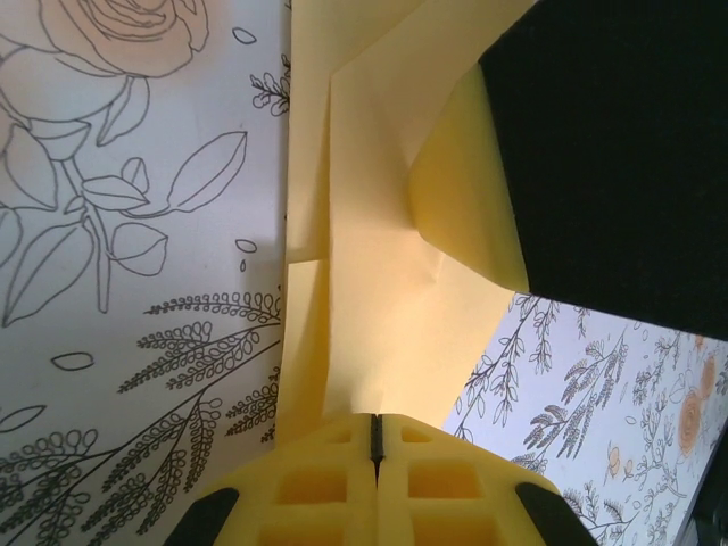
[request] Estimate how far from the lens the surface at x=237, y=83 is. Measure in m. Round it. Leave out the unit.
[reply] 0.08
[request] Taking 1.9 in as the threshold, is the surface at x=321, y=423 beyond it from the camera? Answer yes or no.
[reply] yes
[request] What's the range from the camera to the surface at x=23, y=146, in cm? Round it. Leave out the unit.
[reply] 6
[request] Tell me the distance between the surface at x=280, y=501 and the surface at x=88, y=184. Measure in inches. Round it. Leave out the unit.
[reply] 2
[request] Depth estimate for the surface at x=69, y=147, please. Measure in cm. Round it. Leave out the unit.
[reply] 7
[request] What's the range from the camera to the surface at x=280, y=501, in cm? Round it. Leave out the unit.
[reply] 7
